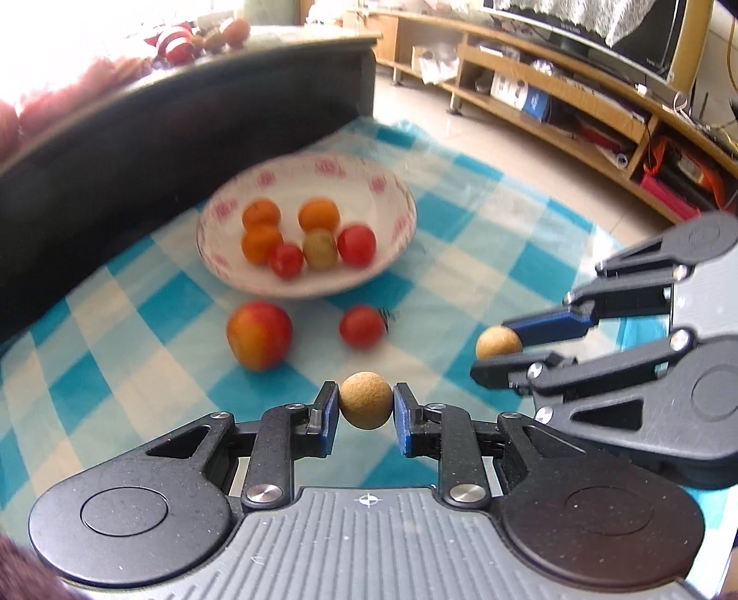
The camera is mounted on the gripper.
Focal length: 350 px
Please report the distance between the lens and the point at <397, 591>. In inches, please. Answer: about 1.5in
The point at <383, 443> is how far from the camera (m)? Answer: about 0.192m
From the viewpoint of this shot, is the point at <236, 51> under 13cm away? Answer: no
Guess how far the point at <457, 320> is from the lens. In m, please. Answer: about 0.243m
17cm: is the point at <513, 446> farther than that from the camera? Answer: no
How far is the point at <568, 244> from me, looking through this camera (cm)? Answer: about 28.8cm
